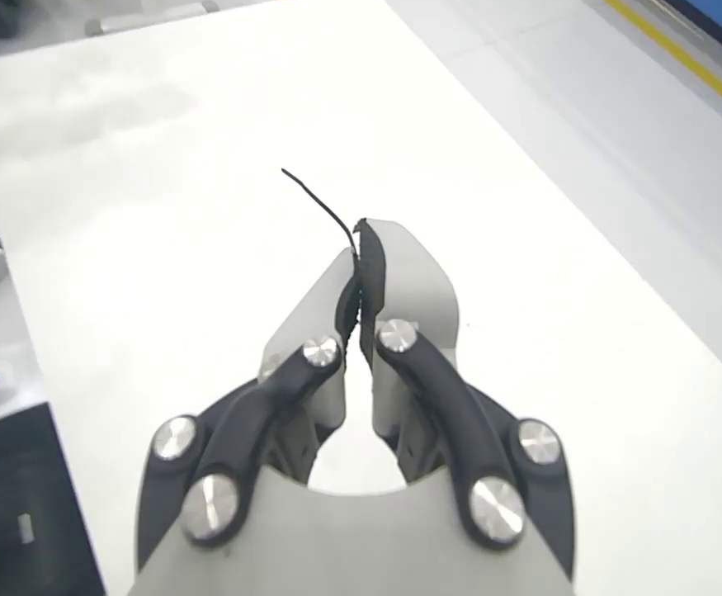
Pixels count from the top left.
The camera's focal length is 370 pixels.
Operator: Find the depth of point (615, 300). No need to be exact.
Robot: It's roughly 0.40 m from the lens.
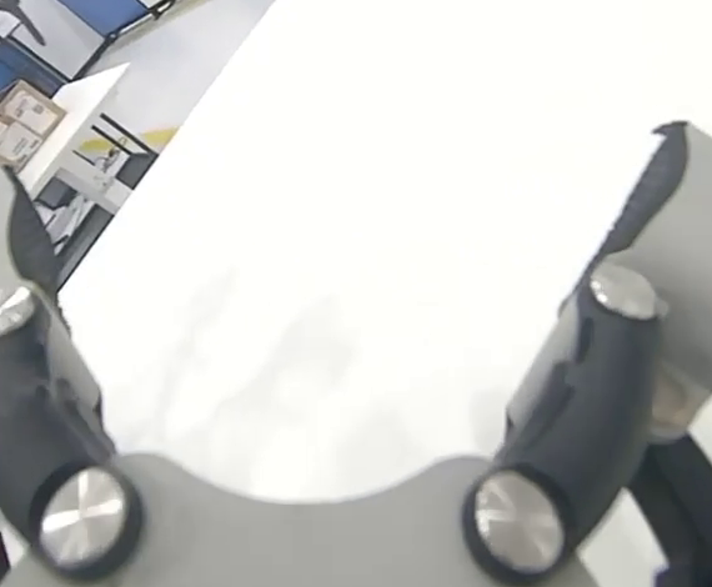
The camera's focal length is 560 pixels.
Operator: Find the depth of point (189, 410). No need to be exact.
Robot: It's roughly 0.33 m from the lens.
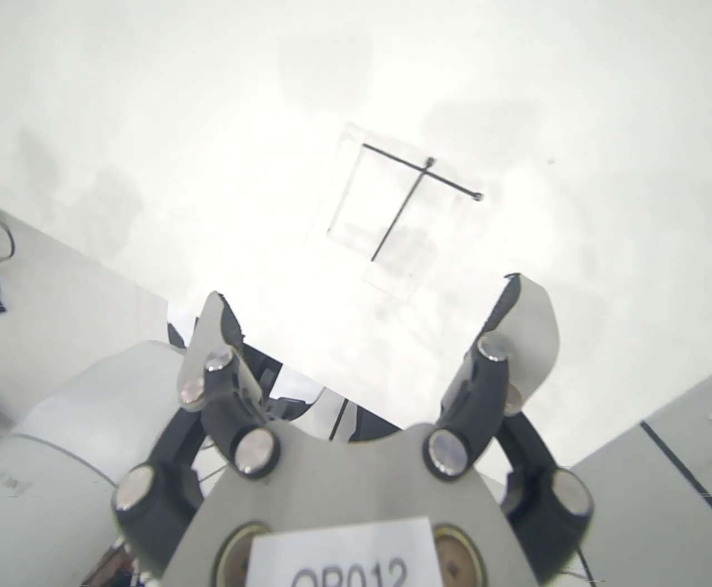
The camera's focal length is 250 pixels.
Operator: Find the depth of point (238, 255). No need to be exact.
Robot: It's roughly 0.27 m from the lens.
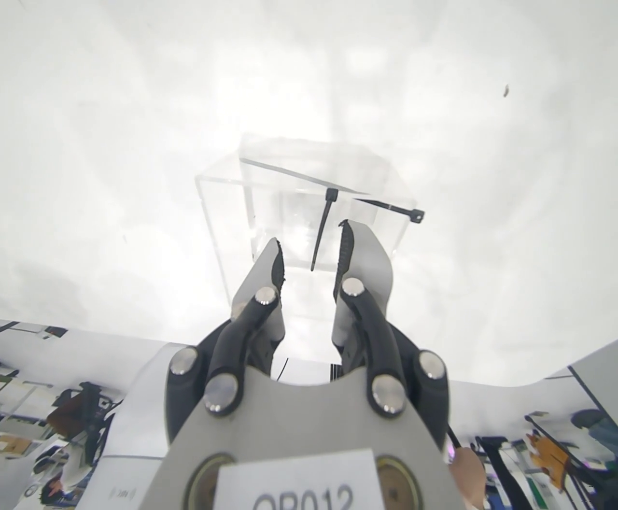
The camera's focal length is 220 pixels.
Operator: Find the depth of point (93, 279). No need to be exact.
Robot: It's roughly 0.22 m from the lens.
